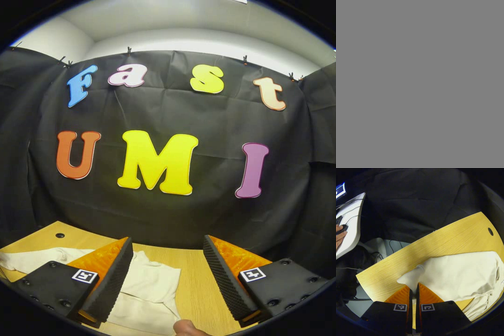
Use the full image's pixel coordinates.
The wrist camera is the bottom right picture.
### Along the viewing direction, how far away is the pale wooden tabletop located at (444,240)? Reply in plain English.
Close to 207 millimeters.

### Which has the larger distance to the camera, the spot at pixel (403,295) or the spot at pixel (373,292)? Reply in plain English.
That would be the spot at pixel (373,292).

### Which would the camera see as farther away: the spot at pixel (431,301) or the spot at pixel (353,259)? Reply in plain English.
The spot at pixel (353,259) lies farther out.

